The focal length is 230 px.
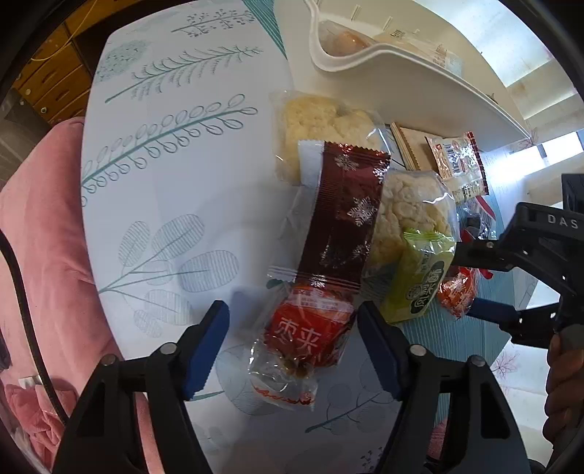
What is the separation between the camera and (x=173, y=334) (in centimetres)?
12.2

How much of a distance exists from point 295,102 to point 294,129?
2.3 cm

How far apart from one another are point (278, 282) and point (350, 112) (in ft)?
0.41

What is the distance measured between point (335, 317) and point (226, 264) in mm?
71

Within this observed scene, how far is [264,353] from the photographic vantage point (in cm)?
11.3

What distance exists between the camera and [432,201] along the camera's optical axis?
0.13m

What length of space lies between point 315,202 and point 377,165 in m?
0.04

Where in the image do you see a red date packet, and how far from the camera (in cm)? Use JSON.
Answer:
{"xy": [307, 335], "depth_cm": 10.7}

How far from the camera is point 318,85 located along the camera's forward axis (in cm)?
11.3

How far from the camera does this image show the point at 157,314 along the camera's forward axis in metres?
0.12

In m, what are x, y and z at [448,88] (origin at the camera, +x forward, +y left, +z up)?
(0.091, -0.104, 0.104)

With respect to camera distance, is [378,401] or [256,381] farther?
[378,401]

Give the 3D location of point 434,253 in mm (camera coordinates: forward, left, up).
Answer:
(116, -86, -4)

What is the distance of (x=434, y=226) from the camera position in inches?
5.03

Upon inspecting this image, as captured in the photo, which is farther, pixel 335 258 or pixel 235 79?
pixel 235 79

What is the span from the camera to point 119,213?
0.400 feet

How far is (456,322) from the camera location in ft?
0.53

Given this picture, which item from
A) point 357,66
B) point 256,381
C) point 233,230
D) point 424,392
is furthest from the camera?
point 233,230
